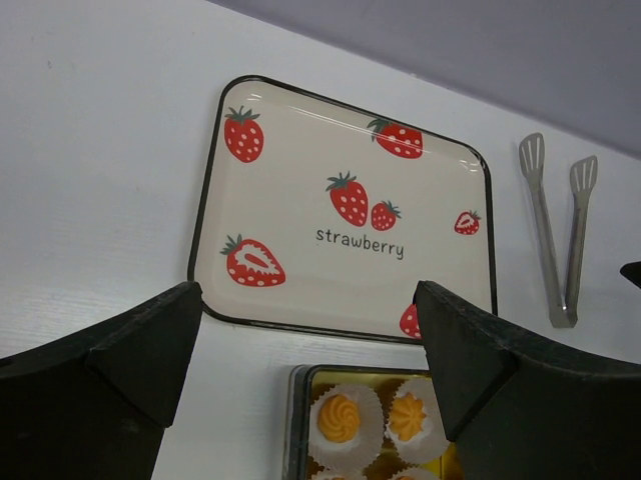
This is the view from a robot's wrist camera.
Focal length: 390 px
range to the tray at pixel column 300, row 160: 43.1 centimetres
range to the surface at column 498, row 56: 49.9 centimetres
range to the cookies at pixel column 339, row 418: 35.9 centimetres
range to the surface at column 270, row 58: 45.2 centimetres
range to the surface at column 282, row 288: 38.8 centimetres
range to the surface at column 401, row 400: 39.4 centimetres
